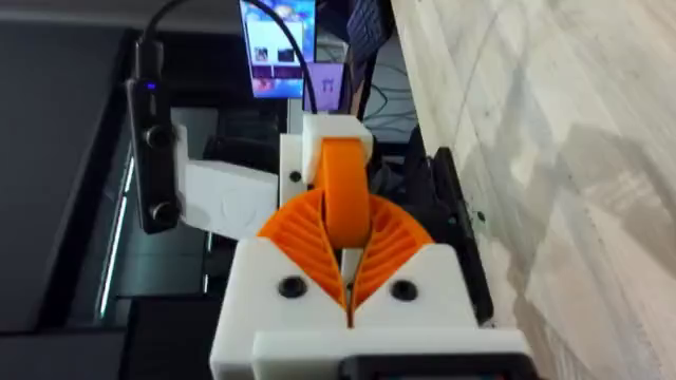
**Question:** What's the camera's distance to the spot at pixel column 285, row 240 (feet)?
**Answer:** About 0.5 ft.

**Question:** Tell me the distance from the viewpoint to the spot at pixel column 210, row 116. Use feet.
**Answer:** I'd say 9.3 ft.

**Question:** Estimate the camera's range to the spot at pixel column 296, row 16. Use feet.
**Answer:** That's 6.5 ft.

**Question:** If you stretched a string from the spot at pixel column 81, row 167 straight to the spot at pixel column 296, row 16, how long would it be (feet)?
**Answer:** 4.3 ft

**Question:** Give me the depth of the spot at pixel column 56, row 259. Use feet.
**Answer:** Somewhere near 5.6 ft.

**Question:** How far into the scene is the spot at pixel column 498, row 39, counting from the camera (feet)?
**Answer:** That's 1.1 ft.

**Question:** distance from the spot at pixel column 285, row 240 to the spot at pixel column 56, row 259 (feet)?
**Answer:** Around 6.6 ft.

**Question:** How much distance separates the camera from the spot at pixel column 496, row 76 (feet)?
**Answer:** Close to 1.1 ft.

